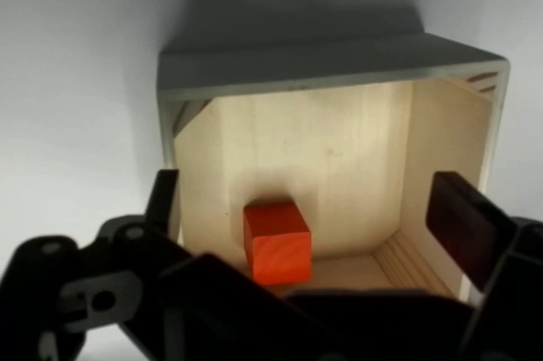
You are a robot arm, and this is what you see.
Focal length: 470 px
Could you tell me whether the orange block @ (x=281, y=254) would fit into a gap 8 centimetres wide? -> Yep
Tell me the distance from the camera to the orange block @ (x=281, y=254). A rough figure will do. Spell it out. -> Twenty-four centimetres
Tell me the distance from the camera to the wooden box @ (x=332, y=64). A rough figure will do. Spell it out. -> Eighteen centimetres
